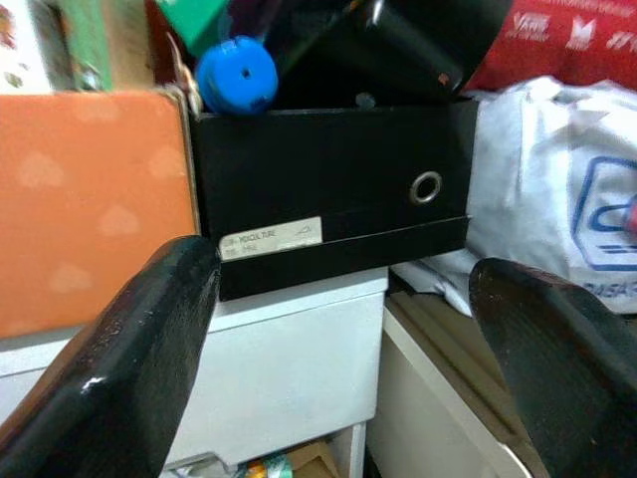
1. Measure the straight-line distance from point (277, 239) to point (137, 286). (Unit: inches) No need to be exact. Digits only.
9
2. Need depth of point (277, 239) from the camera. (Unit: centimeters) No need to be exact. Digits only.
30
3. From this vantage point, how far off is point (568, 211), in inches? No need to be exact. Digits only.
14
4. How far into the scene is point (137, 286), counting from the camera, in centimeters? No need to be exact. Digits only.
7
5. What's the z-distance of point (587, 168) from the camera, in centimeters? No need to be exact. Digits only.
34
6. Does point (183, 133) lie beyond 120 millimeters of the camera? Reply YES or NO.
YES
